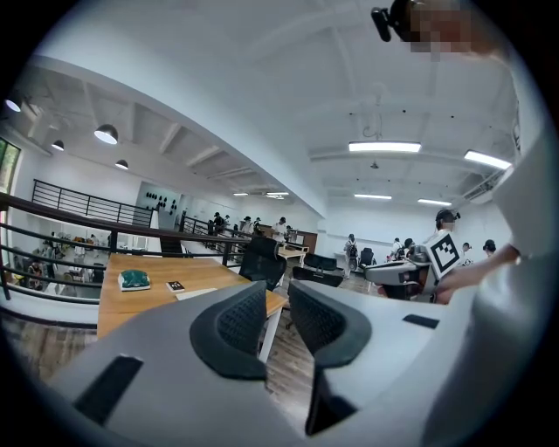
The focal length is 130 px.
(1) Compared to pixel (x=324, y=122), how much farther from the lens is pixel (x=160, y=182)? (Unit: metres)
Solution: about 2.28 m
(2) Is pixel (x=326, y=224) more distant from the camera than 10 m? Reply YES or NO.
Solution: NO
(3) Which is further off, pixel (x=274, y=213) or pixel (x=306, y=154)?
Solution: pixel (x=274, y=213)
